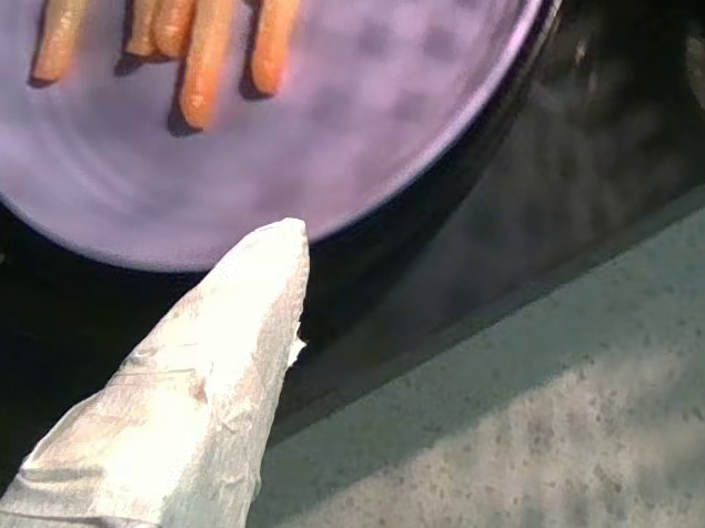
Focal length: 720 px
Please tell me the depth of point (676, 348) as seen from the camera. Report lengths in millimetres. It's roughly 235 millimetres from the lens.
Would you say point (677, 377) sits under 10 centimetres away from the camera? No
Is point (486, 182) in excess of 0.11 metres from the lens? Yes
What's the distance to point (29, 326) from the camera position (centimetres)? Roughly 26.3 centimetres from the viewpoint.
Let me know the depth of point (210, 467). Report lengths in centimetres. 8.6 centimetres or so.
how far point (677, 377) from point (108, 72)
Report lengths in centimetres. I'd say 21.8 centimetres.
